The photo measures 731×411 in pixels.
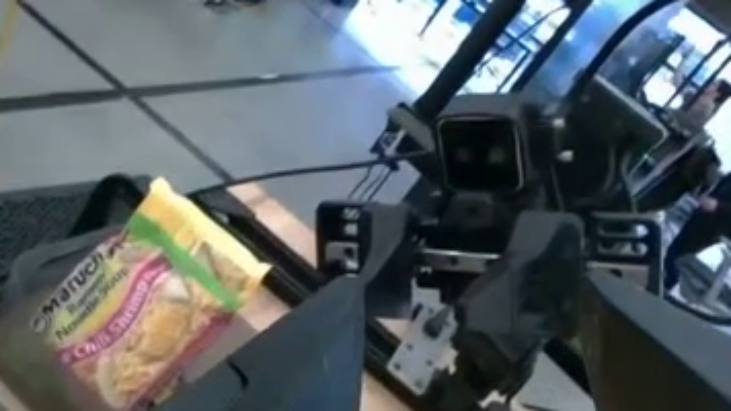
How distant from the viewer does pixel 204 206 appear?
792mm

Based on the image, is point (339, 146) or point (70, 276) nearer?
point (70, 276)

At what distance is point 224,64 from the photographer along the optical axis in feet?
12.436

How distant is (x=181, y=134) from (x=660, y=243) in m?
2.700

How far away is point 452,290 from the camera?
0.353 meters

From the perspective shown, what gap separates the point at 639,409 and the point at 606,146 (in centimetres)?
31.8

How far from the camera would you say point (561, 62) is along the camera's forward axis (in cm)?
100.8

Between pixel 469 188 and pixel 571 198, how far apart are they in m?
0.073

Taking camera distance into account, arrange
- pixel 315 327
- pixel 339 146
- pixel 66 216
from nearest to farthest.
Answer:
pixel 315 327 → pixel 66 216 → pixel 339 146

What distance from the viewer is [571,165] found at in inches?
15.16

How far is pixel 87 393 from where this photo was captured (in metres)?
0.479

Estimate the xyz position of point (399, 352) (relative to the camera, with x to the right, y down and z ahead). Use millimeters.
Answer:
(41, 171, 785)

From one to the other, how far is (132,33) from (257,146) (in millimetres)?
897

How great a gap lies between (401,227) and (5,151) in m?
2.090

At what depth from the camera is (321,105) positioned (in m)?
4.150

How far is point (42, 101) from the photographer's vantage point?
242.6cm

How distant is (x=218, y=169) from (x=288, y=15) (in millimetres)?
2759

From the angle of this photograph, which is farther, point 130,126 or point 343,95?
point 343,95

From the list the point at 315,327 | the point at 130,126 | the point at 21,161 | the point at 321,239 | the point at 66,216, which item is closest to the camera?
the point at 315,327

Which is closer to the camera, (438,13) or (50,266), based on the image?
(50,266)

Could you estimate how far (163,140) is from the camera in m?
2.727

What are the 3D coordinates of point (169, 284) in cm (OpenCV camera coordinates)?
(-14.5, 5.8, 50.6)

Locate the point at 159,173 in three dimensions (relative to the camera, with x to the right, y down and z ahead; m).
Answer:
(-0.761, -0.120, 2.509)
